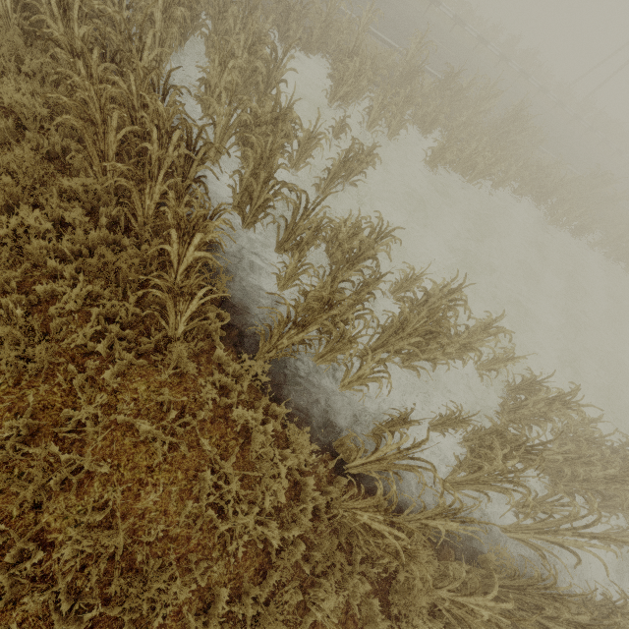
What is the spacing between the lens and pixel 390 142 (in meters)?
10.8

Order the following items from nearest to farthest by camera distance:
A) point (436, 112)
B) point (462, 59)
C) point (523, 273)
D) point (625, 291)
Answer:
point (436, 112) → point (523, 273) → point (625, 291) → point (462, 59)

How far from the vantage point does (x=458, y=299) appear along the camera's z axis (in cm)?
645

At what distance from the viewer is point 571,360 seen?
11102 mm

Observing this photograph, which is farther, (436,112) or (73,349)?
(436,112)

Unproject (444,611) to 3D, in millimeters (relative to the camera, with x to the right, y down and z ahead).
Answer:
(1837, 4195, 4438)

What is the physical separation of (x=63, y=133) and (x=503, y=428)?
9.09 meters

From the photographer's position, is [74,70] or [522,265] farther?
[522,265]

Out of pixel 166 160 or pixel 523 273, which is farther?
pixel 523 273

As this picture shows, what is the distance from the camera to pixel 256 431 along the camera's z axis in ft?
14.6

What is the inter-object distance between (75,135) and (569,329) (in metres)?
15.7

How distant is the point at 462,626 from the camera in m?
4.62

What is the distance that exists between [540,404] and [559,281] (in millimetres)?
9419

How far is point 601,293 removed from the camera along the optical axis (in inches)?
591

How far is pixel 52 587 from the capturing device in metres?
3.19

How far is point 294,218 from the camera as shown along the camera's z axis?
5.62 meters

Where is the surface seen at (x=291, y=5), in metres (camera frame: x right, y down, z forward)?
(-0.69, -9.22, 9.38)

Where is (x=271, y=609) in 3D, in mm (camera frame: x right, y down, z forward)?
(-511, 3532, 3762)

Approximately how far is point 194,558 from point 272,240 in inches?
211

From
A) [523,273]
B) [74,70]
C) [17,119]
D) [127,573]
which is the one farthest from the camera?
[523,273]

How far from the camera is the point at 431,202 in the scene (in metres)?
11.3
